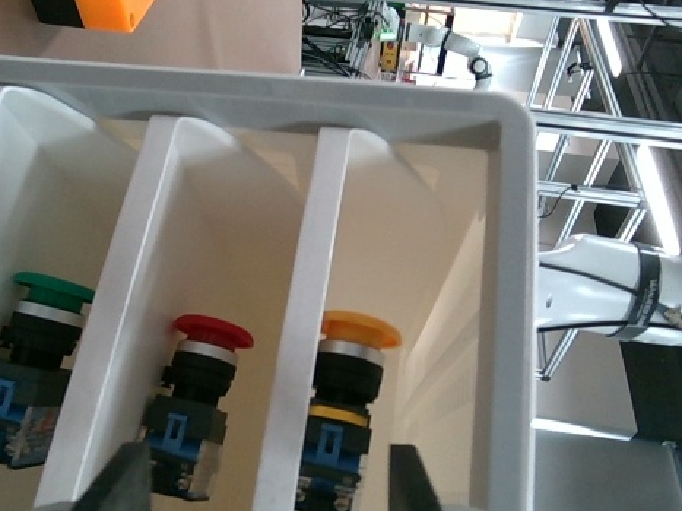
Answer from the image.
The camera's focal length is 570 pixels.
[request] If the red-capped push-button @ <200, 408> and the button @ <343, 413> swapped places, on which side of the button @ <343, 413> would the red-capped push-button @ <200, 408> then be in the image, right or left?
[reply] right
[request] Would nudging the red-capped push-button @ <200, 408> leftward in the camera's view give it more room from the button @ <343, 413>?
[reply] yes
